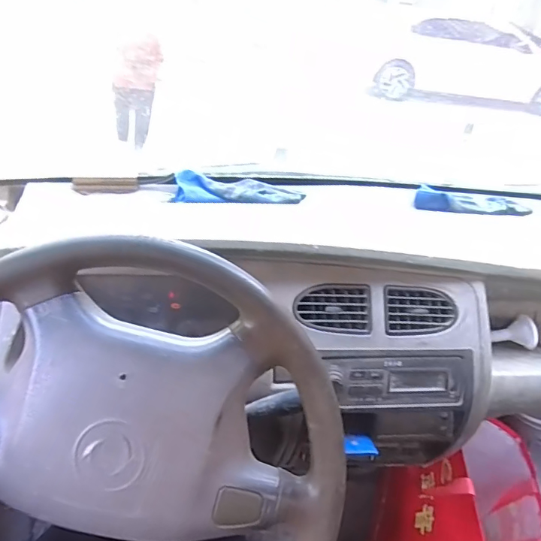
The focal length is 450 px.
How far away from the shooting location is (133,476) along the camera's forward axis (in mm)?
334

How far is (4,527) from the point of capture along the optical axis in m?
0.816

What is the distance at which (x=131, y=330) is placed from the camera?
360 millimetres

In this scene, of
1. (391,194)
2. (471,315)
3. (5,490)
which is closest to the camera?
(5,490)

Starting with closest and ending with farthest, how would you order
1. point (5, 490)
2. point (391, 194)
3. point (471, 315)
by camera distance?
point (5, 490) → point (471, 315) → point (391, 194)

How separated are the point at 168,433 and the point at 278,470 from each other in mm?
97

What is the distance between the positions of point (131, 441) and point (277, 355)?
12.7 centimetres

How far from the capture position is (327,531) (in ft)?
1.121

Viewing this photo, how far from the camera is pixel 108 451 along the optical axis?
0.334 m

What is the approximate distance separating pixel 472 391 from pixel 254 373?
1.080 feet

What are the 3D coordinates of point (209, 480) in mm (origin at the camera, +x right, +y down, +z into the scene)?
(-47, 161, 343)

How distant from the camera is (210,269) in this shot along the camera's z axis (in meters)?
0.371

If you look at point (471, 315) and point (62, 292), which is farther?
point (471, 315)

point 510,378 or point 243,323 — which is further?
point 510,378

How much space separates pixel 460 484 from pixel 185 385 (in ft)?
2.056

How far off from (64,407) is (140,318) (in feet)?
0.870

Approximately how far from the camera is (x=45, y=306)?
1.144ft

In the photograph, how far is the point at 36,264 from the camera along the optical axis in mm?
347

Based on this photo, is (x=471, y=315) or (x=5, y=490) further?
(x=471, y=315)

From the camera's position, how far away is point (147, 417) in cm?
34.0

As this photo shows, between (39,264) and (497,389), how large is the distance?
0.560 m

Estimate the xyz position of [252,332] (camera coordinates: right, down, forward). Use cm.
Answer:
(-1.4, 5.0, 36.3)

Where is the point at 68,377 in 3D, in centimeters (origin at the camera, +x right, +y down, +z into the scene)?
(-15.4, 8.1, 34.1)
